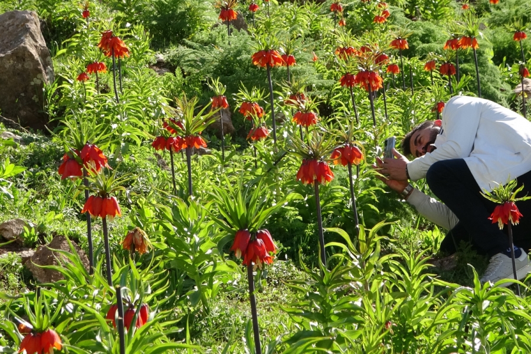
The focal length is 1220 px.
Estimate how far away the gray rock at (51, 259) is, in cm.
699.6
